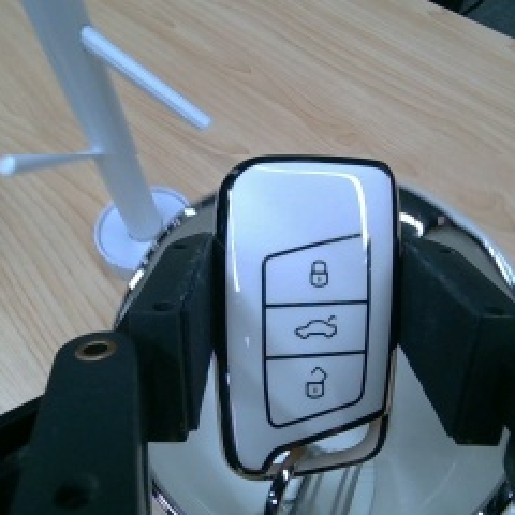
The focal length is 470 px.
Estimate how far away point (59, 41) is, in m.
0.163
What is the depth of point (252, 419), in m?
0.099
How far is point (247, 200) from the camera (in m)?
0.098
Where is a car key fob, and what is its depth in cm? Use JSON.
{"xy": [305, 209], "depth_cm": 9.8}
